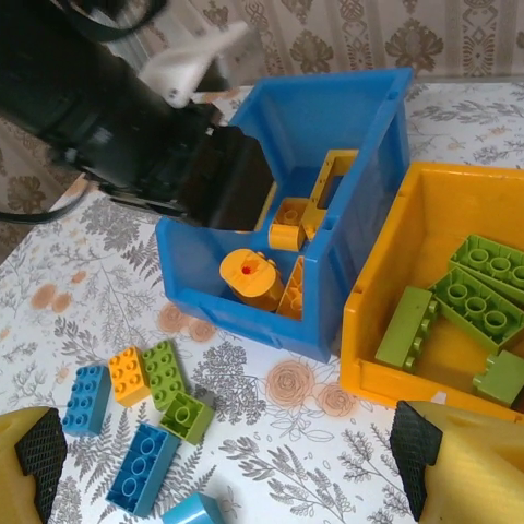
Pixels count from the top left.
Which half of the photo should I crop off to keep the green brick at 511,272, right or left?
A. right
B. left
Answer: B. left
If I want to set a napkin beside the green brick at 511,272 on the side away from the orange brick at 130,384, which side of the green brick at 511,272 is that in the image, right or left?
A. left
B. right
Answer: B. right
